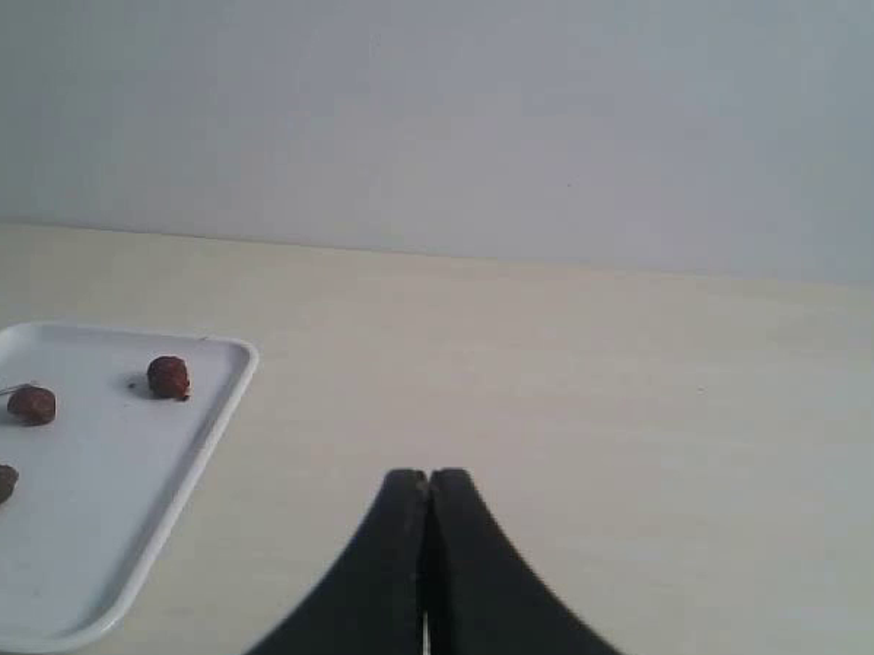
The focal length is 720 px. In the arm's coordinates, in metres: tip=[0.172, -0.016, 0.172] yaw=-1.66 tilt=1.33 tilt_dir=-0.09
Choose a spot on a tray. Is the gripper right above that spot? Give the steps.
Tray: pixel (59, 560)
Going straight down, the gripper lands: below the picture
Gap right in the picture ≈ -0.173 m
Gap up in the picture ≈ 0.149 m
Picture right, in the arm's axes = (cos(yaw), sin(yaw)) = (cos(-1.66), sin(-1.66)) = (-0.089, -0.996)
Picture up, in the arm's axes = (-sin(yaw), cos(yaw)) = (0.996, -0.089)
Move = gap right · picture right + gap up · picture up = -0.173 · (-0.089, -0.996) + 0.149 · (0.996, -0.089) = (0.164, 0.159) m
New position = tip + move = (0.172, -0.016) + (0.164, 0.159) = (0.336, 0.143) m
Length of the move = √(0.164² + 0.159²) = 0.228 m
Lined up (within 0.02 m)? 0.228 ≥ 0.02, so no
